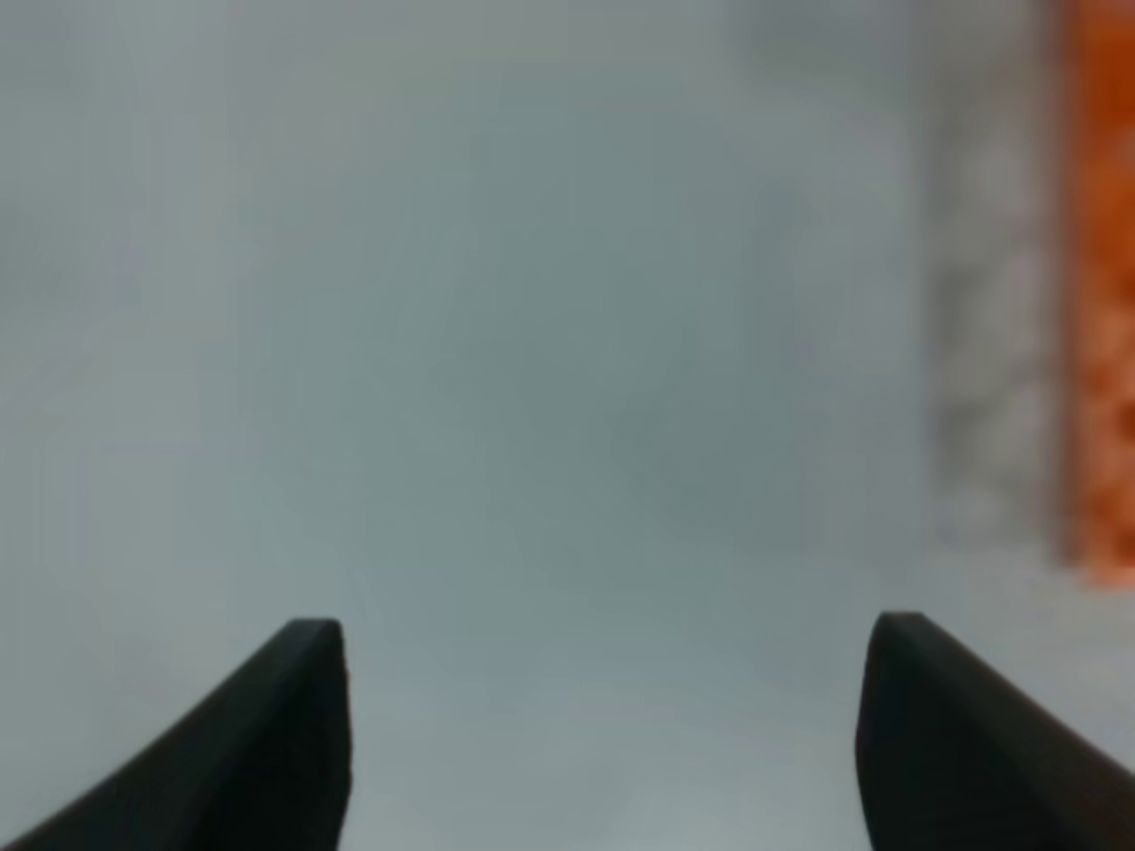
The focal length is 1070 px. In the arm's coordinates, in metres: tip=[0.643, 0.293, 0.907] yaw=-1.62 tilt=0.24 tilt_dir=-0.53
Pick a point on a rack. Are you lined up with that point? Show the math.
Rack: at (1100, 286)
Spot straight below the gripper: (518, 423)
Offset right in the image ≈ 0.158 m
Offset up in the image ≈ 0.033 m
Image right, in the arm's axes = (cos(yaw), sin(yaw)) = (cos(-1.62), sin(-1.62)) = (-0.049, -0.999)
Image up, in the arm's axes = (-sin(yaw), cos(yaw)) = (0.999, -0.049)
Move = offset right × image right + offset up × image up = 0.158 × (-0.049, -0.999) + 0.033 × (0.999, -0.049) = (0.025, -0.159) m
Goal = tip + move = (0.643, 0.293) + (0.025, -0.159) = (0.668, 0.134) m
Distance to move = √(0.025² + (-0.159)²) = 0.161 m
Lined up (within 0.02 m)? 0.161 ≥ 0.02, so no
